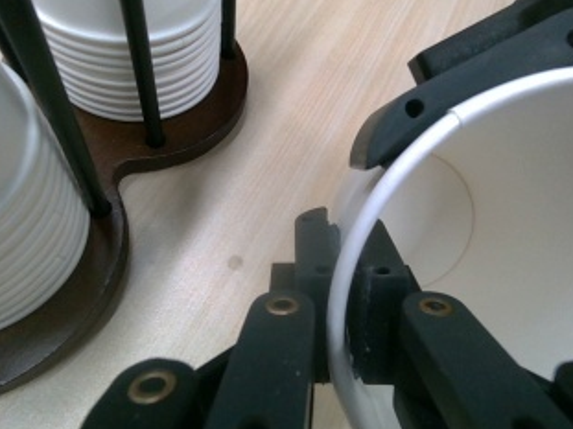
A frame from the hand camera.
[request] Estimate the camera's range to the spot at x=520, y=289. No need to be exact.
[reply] about 14 centimeters
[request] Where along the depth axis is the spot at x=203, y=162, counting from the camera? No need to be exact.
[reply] about 19 centimeters
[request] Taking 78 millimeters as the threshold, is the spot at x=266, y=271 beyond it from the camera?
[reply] yes
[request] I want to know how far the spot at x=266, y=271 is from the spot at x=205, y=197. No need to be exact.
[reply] about 4 centimeters
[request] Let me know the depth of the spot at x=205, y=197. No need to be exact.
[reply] about 18 centimeters
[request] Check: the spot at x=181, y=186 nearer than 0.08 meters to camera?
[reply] no
